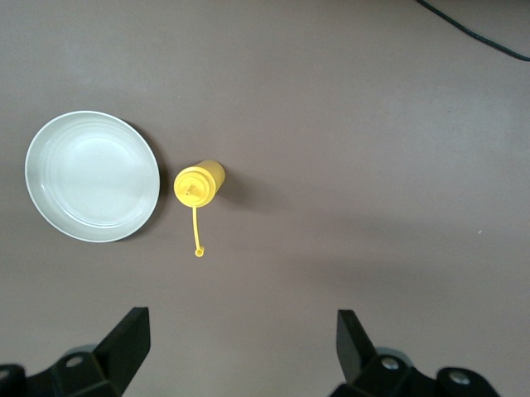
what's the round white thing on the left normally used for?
serving or holding food

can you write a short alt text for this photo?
a white plate and a yellow squeeze bottle sit on a plain grey surface in front of a black robot gripper.

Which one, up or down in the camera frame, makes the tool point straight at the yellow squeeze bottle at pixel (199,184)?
Up.

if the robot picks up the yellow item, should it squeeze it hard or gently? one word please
gently

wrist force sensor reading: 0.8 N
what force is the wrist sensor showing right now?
0.8 N

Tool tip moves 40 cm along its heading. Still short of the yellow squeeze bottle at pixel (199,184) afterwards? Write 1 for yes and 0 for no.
0

